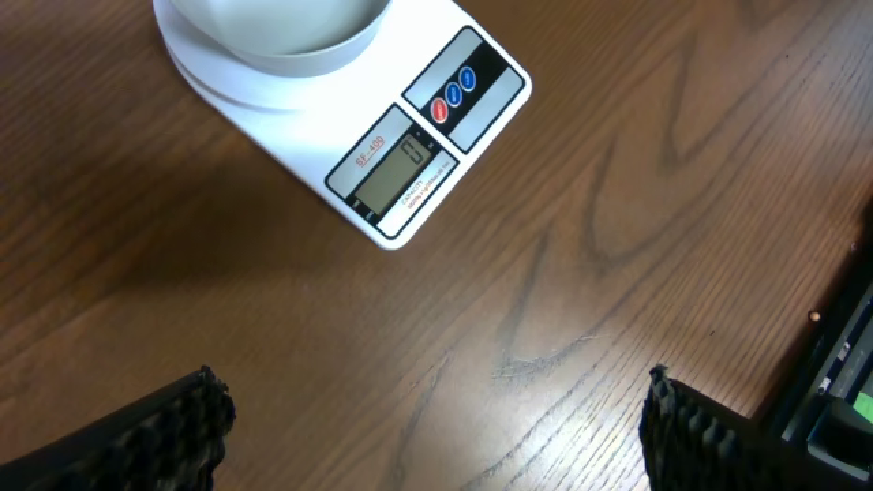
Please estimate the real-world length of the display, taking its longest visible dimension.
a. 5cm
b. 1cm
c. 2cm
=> a
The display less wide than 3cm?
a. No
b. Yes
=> b
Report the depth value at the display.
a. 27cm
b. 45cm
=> a
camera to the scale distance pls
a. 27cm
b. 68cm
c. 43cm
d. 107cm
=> a
